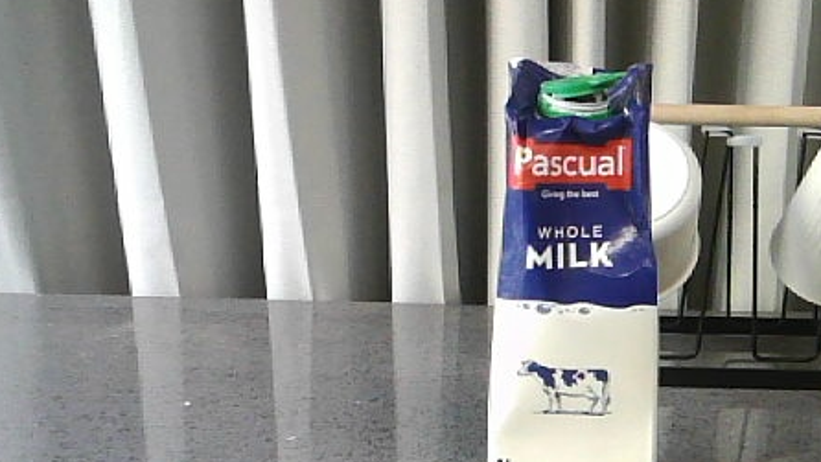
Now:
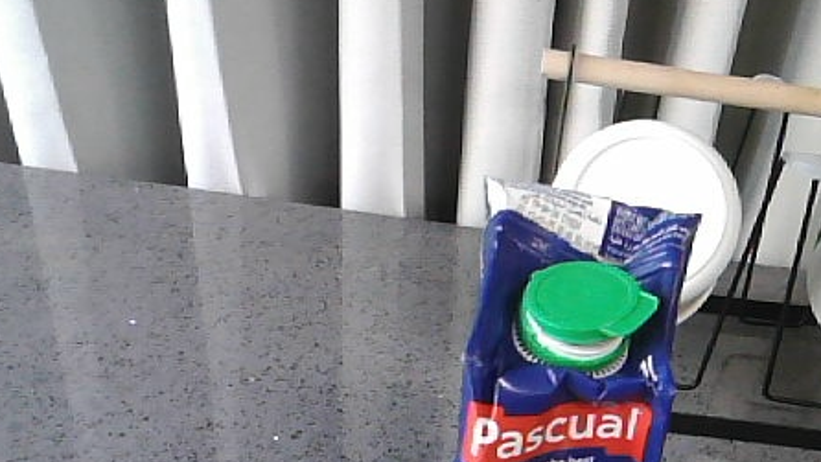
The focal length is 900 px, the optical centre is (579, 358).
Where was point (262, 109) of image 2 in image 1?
[329, 225]
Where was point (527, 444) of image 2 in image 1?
[551, 168]
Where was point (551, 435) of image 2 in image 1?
[567, 168]
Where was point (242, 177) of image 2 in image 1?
[312, 285]
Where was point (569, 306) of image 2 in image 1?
[571, 84]
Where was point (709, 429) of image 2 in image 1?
[711, 378]
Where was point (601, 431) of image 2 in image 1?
[600, 170]
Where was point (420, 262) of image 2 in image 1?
[460, 322]
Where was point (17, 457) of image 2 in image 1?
[155, 420]
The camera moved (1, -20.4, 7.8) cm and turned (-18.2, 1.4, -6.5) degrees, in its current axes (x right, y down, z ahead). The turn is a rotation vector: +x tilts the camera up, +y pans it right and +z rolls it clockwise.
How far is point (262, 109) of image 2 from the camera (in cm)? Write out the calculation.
Match in image 1: (329, 225)
Lens distortion: small
Without the rotation = (329, 225) rotated by (18.2, -1.4, 6.5) degrees = (312, -128)
Disparity in y = -128 − 109 = -237 px
Pixels from centre = -128 − 358 = -486 px
Depth = (focal length × move down − pixels from centre × move ahead) ÷ disparity = (900 × (-20.4) − (-486) × 7.8) ÷ (-237) = (-18360 − (-3790.8)) ÷ (-237) = -14569.2 ÷ (-237) = 61.5 cm
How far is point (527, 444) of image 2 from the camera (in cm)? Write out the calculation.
Match in image 1: (551, 168)
Lens distortion: small
Without the rotation = (551, 168) rotated by (18.2, -1.4, 6.5) degrees = (566, -168)
Disparity in y = -168 − 444 = -612 px
Pixels from centre = -168 − 358 = -526 px
Depth = (focal length × move down − pixels from centre × move ahead) ÷ disparity = (900 × (-20.4) − (-526) × 7.8) ÷ (-612) = (-18360 − (-4102.8)) ÷ (-612) = -14257.2 ÷ (-612) = 23.3 cm
